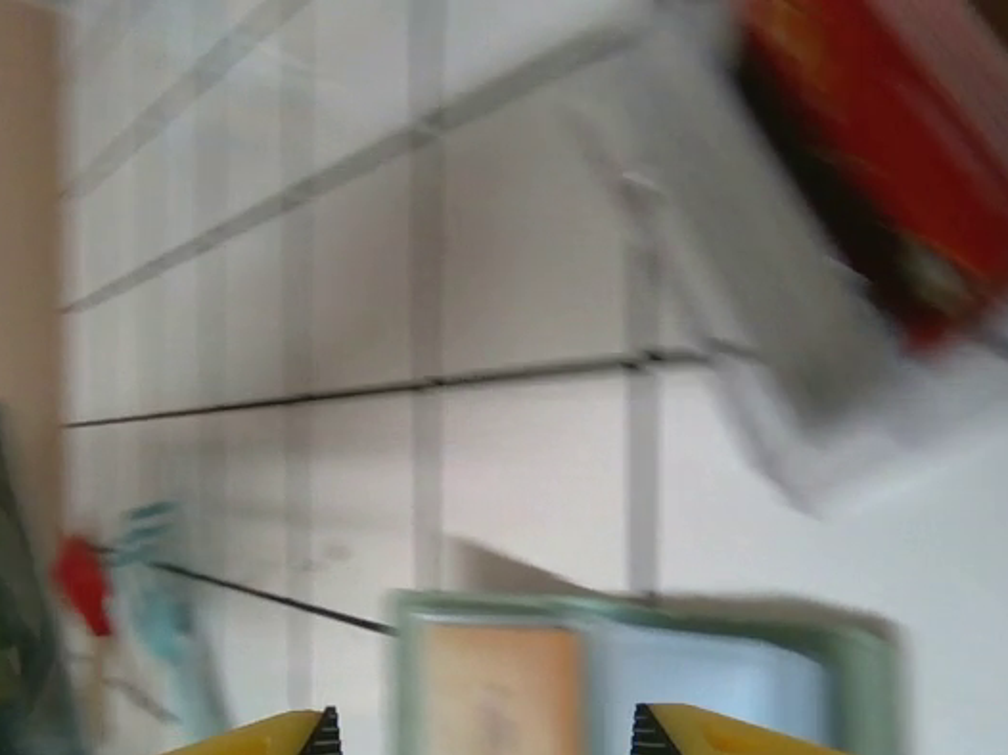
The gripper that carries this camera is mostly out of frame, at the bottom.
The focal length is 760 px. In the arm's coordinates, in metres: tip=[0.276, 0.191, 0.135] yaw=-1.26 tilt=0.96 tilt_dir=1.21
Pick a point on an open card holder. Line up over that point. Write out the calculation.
Open card holder: pixel (685, 679)
Where the gripper would land: (878, 635)
Offset right in the image ≈ -0.052 m
Offset up in the image ≈ -0.017 m
Image right, in the arm's axes = (cos(yaw), sin(yaw)) = (cos(-1.26), sin(-1.26)) = (0.306, -0.952)
Image up, in the arm's axes = (-sin(yaw), cos(yaw)) = (0.952, 0.306)
Move = offset right × image right + offset up × image up = -0.052 × (0.306, -0.952) + (-0.017) × (0.952, 0.306) = (-0.032, 0.044) m
Target = tip + move = (0.276, 0.191) + (-0.032, 0.044) = (0.244, 0.235) m
Length of the move = √((-0.032)² + 0.044²) = 0.054 m
Lined up before the move (within 0.02 m)? 0.054 ≥ 0.02, so no
